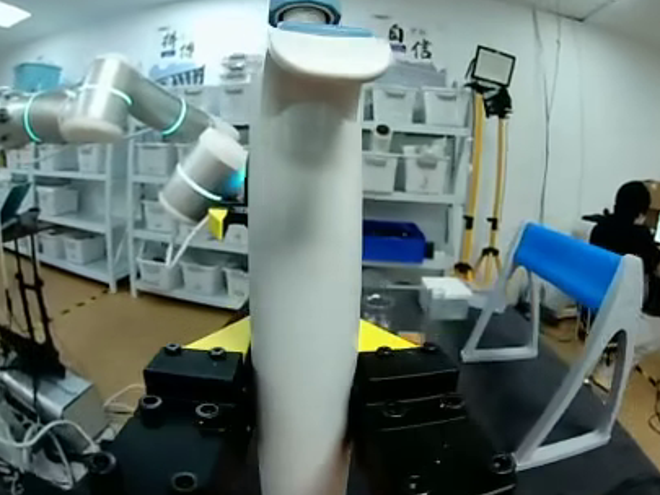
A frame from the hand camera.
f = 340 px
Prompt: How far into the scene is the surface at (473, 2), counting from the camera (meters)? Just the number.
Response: 2.131

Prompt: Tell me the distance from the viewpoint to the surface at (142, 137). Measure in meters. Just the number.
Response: 2.503

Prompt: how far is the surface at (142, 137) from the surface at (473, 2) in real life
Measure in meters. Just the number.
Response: 3.058

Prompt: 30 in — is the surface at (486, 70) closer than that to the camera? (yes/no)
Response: No

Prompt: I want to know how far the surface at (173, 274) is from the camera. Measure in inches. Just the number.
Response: 92.0

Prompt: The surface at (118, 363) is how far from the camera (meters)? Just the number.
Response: 1.565

